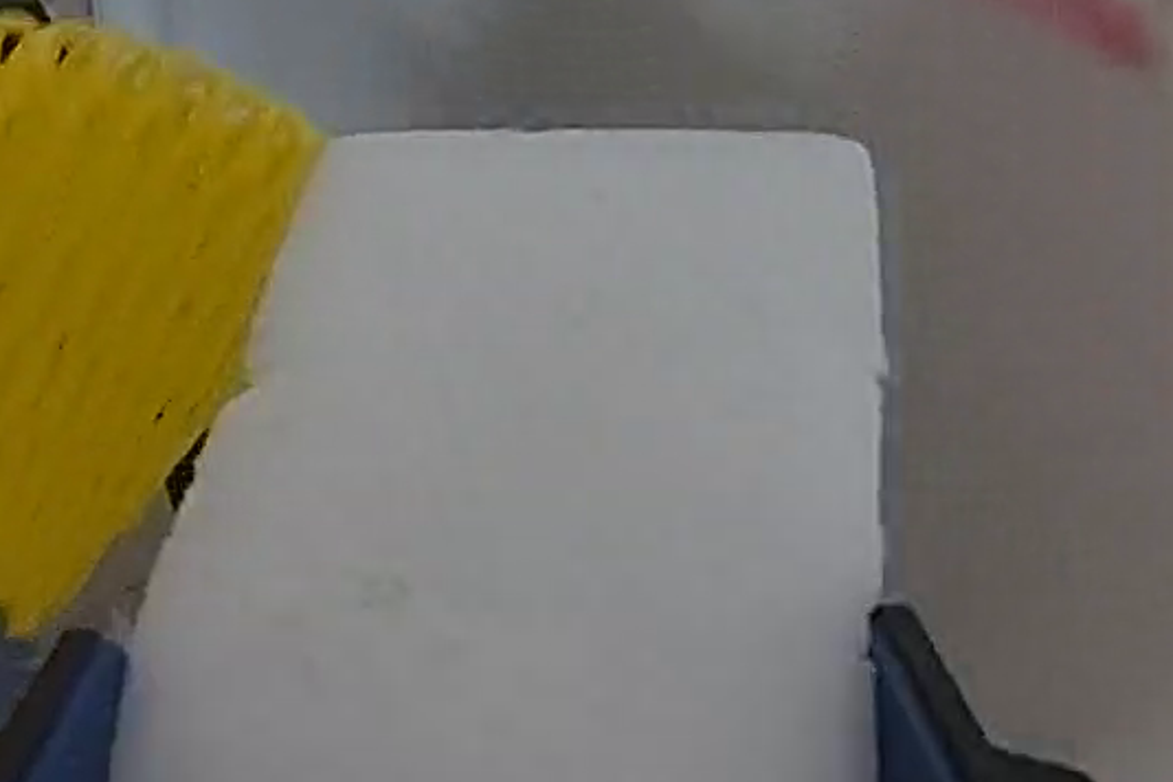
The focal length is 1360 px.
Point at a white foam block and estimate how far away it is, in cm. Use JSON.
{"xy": [499, 657], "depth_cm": 10.9}
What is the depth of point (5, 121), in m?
0.167
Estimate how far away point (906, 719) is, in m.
0.096
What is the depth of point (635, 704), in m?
0.105
